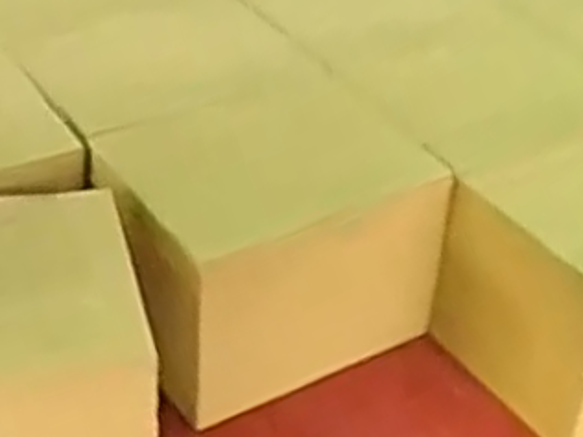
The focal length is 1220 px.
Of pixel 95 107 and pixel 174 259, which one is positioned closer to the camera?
pixel 174 259

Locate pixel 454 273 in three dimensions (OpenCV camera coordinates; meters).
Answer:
(0.091, 0.031, 0.681)

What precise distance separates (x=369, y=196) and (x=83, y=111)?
0.166m

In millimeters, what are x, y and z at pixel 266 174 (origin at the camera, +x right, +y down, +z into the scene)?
(-13, -24, 652)

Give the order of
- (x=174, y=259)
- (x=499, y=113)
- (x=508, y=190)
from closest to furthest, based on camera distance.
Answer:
(x=174, y=259) → (x=508, y=190) → (x=499, y=113)

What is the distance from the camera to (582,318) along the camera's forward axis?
60.6 cm

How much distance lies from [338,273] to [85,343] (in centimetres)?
15.9

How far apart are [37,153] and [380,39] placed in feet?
0.922

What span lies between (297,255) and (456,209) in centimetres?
9.0

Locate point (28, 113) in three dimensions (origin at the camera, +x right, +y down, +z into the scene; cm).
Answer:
(-14.0, -5.6, 65.0)

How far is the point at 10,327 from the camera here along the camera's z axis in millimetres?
547

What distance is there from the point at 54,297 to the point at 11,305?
0.019 meters

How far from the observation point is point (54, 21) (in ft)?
2.372

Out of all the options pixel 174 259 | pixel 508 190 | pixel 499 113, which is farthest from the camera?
pixel 499 113

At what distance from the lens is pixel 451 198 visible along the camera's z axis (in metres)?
0.658

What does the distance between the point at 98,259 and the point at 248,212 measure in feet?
0.337

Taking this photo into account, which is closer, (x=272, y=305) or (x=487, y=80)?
(x=272, y=305)

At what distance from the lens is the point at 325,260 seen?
65.1 centimetres

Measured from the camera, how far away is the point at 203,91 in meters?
0.688

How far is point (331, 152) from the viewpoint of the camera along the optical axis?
66.8cm

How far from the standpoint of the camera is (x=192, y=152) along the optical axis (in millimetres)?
662

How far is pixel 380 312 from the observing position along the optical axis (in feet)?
2.270

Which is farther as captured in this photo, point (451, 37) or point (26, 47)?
point (451, 37)
